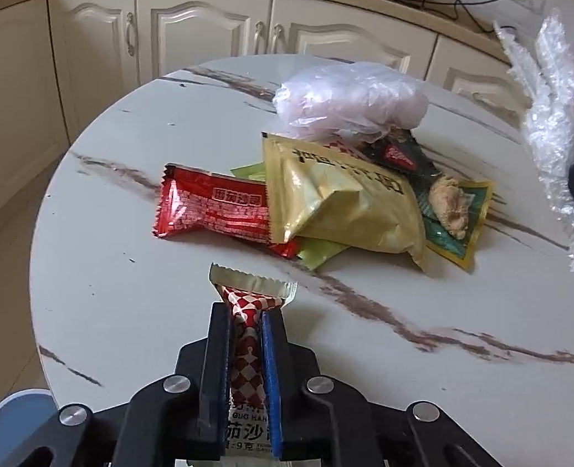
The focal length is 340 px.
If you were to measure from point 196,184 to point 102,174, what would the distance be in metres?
0.093

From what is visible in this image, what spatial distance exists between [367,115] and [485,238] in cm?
14.1

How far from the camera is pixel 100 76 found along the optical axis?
40.95 inches

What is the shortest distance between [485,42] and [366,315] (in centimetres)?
84.6

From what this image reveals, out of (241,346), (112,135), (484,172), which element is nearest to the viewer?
(241,346)

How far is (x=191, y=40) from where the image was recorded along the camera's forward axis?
89.7 centimetres

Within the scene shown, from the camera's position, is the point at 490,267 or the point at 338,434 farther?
the point at 490,267

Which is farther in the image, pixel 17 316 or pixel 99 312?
pixel 17 316

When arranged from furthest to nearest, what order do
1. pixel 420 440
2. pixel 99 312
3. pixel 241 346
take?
pixel 99 312 > pixel 241 346 > pixel 420 440

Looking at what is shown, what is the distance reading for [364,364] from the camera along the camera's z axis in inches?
6.76

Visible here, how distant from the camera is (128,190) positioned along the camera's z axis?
233mm

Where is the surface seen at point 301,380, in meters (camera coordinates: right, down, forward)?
(0.004, 0.038, 0.089)

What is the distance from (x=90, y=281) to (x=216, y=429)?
0.143 meters

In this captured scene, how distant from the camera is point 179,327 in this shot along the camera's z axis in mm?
169

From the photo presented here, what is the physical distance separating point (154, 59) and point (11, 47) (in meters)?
0.530

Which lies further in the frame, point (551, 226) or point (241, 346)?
point (551, 226)

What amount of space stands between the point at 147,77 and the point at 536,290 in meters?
1.147

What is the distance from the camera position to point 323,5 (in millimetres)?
753

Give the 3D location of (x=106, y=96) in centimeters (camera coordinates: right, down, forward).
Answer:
(-63.7, -49.5, 109.6)

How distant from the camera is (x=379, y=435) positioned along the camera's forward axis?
0.072 meters

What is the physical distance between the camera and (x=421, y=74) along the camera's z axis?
2.637ft

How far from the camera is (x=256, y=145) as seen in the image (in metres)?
0.299

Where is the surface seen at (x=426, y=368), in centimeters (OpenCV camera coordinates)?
(7.8, 7.3, 17.5)
